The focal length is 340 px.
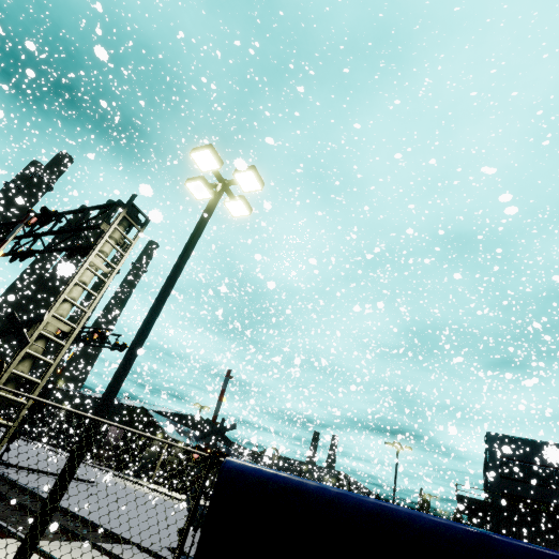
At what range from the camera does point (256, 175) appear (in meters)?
9.30

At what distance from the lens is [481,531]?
3049mm

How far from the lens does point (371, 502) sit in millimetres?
3483

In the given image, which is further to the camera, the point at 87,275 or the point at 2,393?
the point at 87,275

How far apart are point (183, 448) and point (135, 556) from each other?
10.4 metres

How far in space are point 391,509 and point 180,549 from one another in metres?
2.46

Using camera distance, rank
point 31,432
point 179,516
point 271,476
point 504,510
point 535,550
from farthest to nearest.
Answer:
point 31,432 > point 504,510 > point 179,516 > point 271,476 > point 535,550

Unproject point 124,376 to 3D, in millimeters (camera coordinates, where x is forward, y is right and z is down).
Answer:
(7000, -3138, 1942)

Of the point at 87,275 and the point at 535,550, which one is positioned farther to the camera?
the point at 87,275

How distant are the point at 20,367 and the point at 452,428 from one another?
974 centimetres

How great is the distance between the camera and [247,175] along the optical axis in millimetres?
9304

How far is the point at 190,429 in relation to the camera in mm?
55506

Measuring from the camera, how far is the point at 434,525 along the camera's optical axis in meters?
3.18

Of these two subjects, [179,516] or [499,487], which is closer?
[179,516]

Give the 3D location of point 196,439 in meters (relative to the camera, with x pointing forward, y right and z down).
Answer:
(52.74, -12.70, 24.26)

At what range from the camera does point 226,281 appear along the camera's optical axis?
14.4 m

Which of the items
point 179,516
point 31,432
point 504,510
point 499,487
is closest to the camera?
point 179,516

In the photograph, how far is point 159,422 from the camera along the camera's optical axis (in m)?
46.7

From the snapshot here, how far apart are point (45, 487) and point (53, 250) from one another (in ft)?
24.7

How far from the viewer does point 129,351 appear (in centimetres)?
720

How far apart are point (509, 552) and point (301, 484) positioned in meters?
1.93

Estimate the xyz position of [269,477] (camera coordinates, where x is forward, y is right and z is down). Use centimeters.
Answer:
(402, -12, 229)

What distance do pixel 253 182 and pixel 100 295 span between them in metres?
5.13
